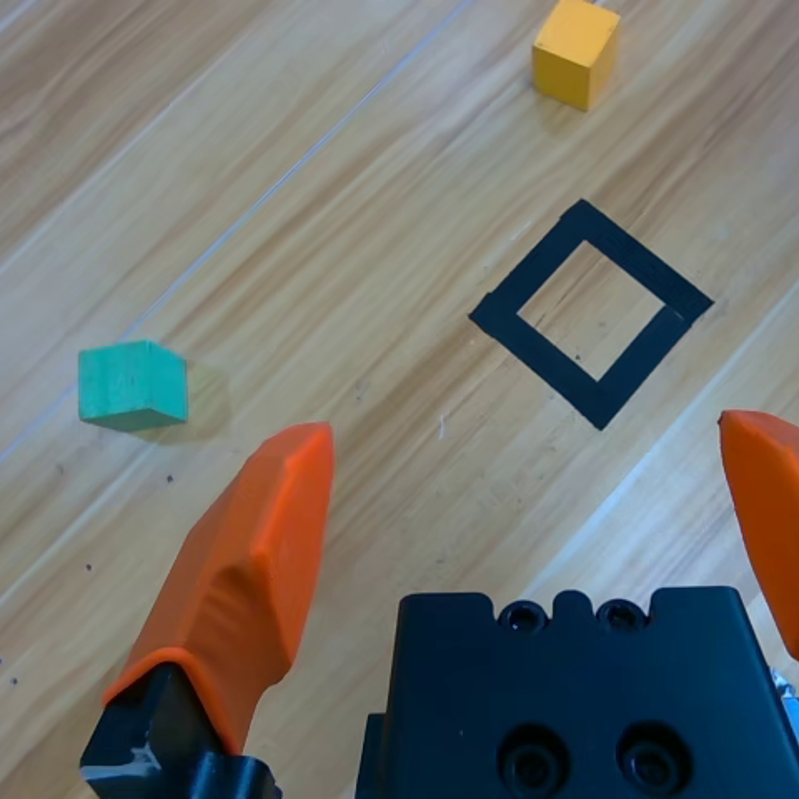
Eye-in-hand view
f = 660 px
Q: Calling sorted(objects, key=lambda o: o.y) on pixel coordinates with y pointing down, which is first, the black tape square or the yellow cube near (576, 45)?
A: The yellow cube.
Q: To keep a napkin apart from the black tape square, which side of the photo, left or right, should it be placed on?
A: Left.
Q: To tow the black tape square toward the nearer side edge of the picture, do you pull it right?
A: Yes.
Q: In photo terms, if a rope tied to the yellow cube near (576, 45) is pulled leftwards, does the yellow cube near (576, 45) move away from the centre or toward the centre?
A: Toward the centre.
